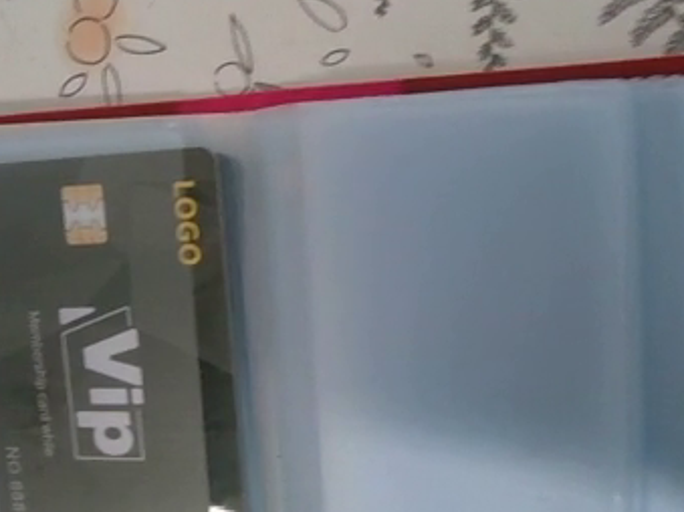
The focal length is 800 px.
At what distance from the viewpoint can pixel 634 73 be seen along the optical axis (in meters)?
0.128

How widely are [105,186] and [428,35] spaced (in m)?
0.065

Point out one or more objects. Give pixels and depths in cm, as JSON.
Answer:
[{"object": "card holder", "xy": [354, 93], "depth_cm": 14.2}]

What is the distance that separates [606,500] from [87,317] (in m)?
0.099

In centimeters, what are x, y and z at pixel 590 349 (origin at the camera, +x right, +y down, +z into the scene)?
(4.0, 1.5, 12.6)

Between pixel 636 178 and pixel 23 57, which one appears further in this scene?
pixel 23 57

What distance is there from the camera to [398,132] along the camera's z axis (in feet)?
0.457

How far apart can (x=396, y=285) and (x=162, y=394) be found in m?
0.050

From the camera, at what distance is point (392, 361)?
0.136 m

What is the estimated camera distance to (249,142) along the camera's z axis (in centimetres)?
14.6

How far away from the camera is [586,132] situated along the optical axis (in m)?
0.129

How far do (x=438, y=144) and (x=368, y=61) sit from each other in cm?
2.0

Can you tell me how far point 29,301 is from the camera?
0.155 meters

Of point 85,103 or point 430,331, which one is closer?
point 430,331

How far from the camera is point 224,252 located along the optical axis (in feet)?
0.471

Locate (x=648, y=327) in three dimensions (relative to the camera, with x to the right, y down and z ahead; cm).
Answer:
(4.9, 1.2, 12.6)

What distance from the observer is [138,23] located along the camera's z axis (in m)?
0.154

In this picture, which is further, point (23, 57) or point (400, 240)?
point (23, 57)
